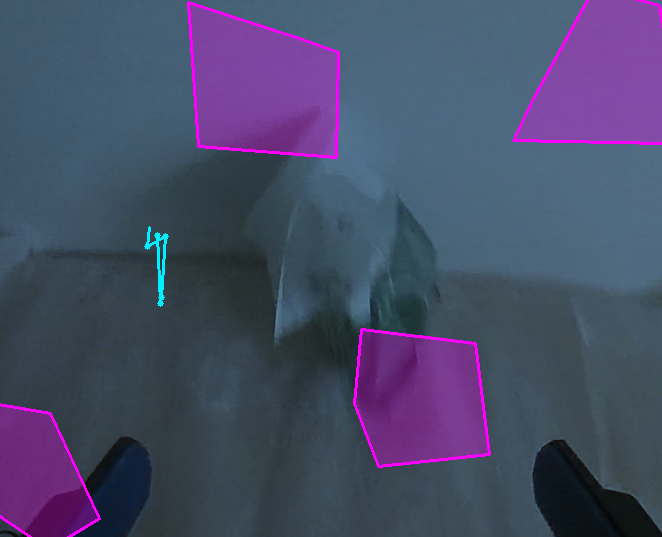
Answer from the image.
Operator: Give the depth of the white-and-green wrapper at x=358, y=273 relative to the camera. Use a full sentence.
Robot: The white-and-green wrapper at x=358, y=273 appears at a camera distance of 16.4 centimeters.
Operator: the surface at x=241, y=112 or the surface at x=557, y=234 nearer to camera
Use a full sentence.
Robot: Between the surface at x=557, y=234 and the surface at x=241, y=112, the nearer to the camera turns out to be the surface at x=241, y=112.
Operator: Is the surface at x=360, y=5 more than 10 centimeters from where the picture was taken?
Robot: Yes
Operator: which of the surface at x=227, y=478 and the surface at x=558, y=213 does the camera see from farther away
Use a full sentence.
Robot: Of the surface at x=227, y=478 and the surface at x=558, y=213, the one farther from the camera is the surface at x=558, y=213.
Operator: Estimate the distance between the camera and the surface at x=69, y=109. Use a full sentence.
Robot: The surface at x=69, y=109 sits 17.0 centimeters from the camera.
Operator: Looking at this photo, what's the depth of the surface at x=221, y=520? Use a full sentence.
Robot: Looking through the camera, the surface at x=221, y=520 is about 15.4 centimeters away.
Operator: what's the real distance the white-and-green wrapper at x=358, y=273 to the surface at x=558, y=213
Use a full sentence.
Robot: The surface at x=558, y=213 lies at a distance from the white-and-green wrapper at x=358, y=273 of about 11.5 centimeters.
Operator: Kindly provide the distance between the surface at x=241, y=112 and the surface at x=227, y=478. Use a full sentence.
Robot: The distance from the surface at x=241, y=112 to the surface at x=227, y=478 is 14.2 centimeters.
